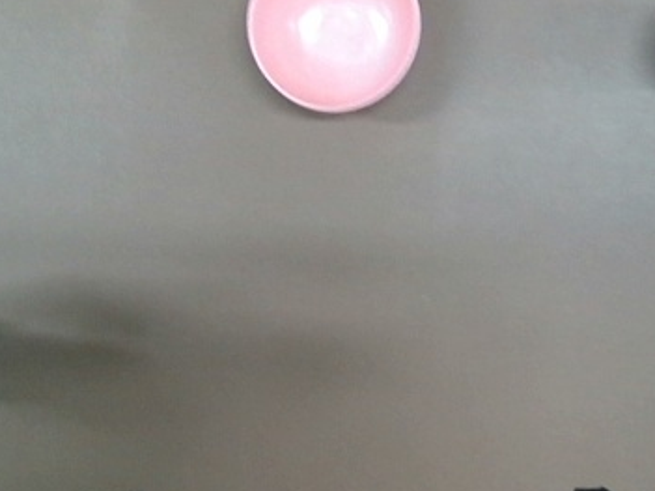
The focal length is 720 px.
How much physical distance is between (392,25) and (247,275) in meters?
0.248

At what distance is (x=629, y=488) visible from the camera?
602mm

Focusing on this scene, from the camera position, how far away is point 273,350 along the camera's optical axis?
2.140 ft

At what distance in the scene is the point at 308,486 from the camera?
2.165 ft

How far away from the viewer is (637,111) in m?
0.569

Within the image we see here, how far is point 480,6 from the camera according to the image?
23.03 inches

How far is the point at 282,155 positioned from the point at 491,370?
25.9cm

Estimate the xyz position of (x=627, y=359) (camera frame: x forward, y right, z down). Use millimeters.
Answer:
(591, 256, 97)

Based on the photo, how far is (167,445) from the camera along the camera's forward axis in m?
0.683

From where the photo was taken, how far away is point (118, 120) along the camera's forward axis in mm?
658

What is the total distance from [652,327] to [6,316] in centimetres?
57.9

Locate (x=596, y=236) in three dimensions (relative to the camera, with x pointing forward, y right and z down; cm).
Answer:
(58.6, 22.6, -0.8)

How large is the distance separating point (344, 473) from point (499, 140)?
0.324 metres

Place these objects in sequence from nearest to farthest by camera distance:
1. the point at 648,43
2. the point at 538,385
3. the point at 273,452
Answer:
the point at 648,43
the point at 538,385
the point at 273,452

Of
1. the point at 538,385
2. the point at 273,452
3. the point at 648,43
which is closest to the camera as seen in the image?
the point at 648,43

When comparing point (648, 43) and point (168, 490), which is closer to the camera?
point (648, 43)

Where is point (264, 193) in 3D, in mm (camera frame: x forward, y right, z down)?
(639, -54, -46)

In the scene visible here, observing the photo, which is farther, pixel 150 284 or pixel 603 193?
pixel 150 284

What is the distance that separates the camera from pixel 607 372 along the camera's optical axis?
1.954 feet

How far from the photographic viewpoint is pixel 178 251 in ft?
2.164

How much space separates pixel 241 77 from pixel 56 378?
1.066ft

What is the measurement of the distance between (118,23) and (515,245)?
0.394m

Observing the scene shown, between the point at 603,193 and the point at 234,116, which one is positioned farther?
the point at 234,116
